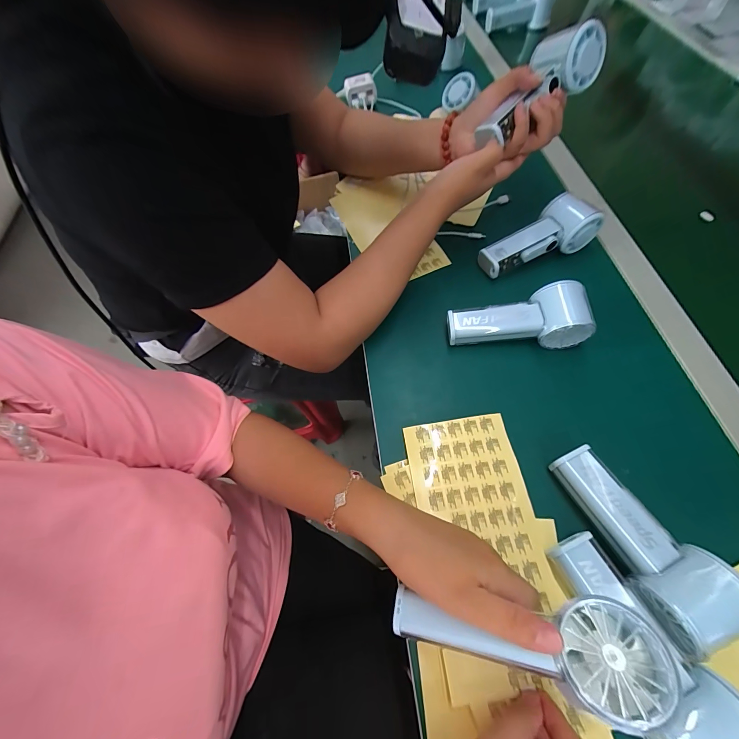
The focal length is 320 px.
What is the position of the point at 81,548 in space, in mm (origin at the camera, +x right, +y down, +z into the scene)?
(-168, 104, 186)

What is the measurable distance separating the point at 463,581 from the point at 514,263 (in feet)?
1.25

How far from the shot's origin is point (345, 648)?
1.351 feet

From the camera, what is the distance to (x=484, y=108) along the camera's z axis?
15.07 inches

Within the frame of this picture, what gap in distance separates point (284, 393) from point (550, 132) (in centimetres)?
54.3

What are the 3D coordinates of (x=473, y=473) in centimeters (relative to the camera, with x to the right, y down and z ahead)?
(10.1, 10.2, 31.1)

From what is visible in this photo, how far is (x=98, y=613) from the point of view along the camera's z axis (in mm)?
183

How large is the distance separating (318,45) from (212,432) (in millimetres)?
359

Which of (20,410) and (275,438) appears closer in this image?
(20,410)

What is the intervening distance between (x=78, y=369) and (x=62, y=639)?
0.15 meters

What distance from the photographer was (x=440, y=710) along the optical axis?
0.24m

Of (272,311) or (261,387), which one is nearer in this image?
(272,311)

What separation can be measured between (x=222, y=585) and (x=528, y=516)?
0.880 feet

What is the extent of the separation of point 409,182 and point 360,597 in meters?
0.65

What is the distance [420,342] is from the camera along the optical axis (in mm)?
397

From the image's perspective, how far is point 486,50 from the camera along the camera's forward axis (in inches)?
31.24

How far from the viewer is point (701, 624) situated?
0.22 m

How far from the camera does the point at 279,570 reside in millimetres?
425

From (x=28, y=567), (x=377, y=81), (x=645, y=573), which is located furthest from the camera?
(x=377, y=81)

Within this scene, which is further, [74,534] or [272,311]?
[272,311]

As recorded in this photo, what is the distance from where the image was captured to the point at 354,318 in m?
0.35

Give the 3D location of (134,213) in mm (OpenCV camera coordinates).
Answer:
(-210, -139, 284)

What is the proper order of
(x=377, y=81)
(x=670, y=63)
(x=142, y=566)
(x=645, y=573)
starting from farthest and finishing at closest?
1. (x=670, y=63)
2. (x=377, y=81)
3. (x=645, y=573)
4. (x=142, y=566)
